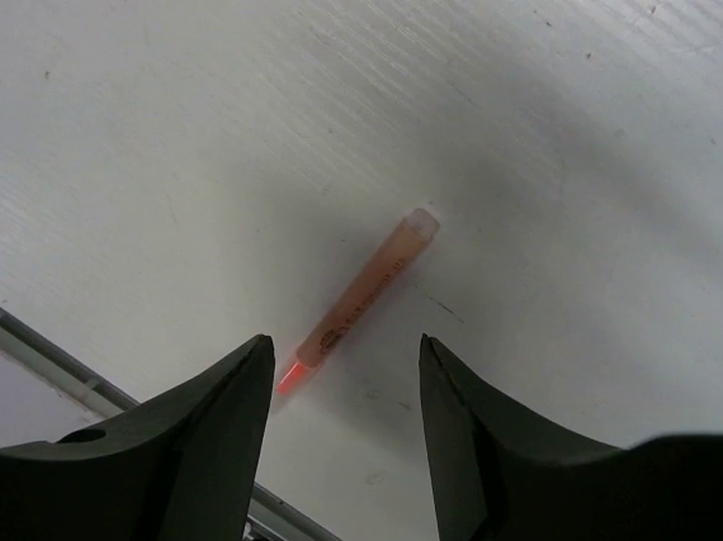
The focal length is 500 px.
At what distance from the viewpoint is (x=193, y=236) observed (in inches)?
8.03

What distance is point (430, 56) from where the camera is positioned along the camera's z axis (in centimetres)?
15.0

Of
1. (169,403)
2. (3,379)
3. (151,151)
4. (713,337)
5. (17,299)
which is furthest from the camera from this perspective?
(3,379)

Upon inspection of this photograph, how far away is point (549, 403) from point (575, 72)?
0.12 m

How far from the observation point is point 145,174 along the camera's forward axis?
0.20m

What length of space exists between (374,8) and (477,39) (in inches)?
1.24

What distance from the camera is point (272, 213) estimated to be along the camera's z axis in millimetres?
189

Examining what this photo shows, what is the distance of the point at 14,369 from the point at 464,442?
0.929 feet

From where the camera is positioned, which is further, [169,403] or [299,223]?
[299,223]

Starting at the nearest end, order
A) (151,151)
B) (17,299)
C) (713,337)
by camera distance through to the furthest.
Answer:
(713,337)
(151,151)
(17,299)

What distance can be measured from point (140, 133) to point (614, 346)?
192 millimetres

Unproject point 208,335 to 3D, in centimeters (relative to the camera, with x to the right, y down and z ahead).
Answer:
(-7.0, 3.0, 22.7)

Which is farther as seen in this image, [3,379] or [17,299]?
[3,379]

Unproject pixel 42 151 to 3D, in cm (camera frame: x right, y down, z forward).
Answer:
(-13.1, -4.9, 20.5)

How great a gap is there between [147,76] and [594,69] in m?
0.15

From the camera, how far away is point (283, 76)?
0.540 ft

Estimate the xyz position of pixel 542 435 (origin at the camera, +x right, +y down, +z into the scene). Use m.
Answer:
(0.028, 0.026, 0.075)

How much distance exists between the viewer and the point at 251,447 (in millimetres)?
121

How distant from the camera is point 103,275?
0.748 feet

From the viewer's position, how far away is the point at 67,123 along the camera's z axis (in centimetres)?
19.6

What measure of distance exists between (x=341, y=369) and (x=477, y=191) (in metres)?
0.10

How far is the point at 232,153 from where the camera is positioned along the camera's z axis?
18.2cm
